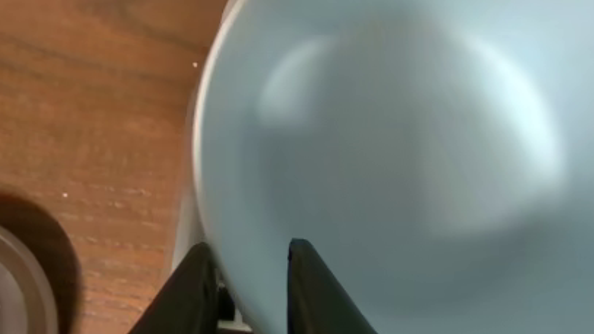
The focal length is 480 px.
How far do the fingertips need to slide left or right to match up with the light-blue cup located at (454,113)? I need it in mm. Should be 61 mm to the right.
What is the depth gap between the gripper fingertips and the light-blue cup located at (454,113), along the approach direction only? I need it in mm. Still 50 mm.
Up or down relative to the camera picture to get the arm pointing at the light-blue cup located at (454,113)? Up from the camera's view.
